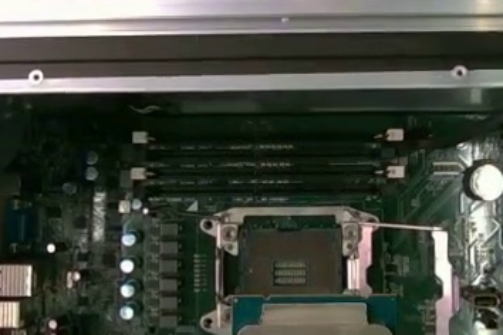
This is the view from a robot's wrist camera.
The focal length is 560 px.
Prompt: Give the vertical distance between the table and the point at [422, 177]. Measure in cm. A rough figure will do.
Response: ~2 cm

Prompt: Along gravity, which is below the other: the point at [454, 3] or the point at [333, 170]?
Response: The point at [454, 3]

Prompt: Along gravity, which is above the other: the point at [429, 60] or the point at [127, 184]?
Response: The point at [429, 60]

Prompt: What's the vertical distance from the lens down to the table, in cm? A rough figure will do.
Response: ~35 cm

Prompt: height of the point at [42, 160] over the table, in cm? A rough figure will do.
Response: ~2 cm

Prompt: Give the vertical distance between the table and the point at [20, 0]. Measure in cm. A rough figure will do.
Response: ~0 cm

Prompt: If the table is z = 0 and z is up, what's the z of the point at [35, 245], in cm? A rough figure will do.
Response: ~2 cm

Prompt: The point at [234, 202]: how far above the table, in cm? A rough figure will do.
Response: ~2 cm

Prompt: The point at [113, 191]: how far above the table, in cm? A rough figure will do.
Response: ~2 cm

